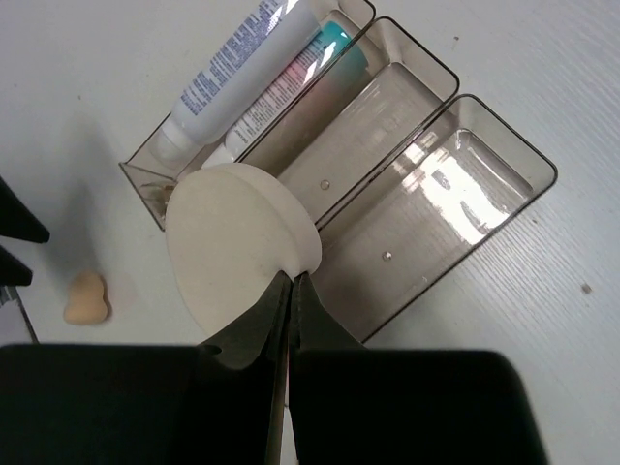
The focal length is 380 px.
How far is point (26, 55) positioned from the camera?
475 millimetres

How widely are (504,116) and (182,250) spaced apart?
24.8 cm

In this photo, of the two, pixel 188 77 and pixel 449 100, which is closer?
pixel 449 100

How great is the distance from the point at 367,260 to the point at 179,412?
0.28 meters

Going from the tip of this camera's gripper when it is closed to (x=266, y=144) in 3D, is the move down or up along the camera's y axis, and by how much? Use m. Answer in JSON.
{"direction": "up", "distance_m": 0.089}

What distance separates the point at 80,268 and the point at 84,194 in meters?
0.08

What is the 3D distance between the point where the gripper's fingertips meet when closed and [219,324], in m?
0.04

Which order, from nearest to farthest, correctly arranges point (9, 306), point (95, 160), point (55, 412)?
point (55, 412), point (95, 160), point (9, 306)

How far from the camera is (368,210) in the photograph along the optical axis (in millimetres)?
310

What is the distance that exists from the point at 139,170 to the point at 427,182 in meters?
0.24

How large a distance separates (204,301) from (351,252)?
0.558 ft

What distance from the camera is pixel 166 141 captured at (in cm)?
29.7

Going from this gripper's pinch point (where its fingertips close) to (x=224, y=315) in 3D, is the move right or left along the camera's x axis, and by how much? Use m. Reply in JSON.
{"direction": "left", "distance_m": 0.030}

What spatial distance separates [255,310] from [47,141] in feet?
1.58

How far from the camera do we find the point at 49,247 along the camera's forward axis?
441 mm

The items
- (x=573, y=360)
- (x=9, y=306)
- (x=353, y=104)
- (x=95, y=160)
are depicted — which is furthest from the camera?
(x=9, y=306)

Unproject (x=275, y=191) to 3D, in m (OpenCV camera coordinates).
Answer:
(-0.013, -0.017, 0.140)

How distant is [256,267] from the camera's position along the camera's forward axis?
14.7 cm

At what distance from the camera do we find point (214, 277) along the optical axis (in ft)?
0.52

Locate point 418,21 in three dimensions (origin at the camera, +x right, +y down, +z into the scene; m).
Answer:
(0.088, -0.175, 0.304)

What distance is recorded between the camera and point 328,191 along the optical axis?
322mm

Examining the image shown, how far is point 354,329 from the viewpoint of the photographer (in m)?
0.31

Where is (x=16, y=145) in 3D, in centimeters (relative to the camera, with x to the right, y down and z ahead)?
(-37.0, -11.7, 47.3)

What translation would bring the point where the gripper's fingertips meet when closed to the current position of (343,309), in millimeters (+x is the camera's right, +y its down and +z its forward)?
(34, 42, 163)

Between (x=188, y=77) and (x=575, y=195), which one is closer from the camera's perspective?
(x=575, y=195)

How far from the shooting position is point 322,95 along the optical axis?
0.29 m
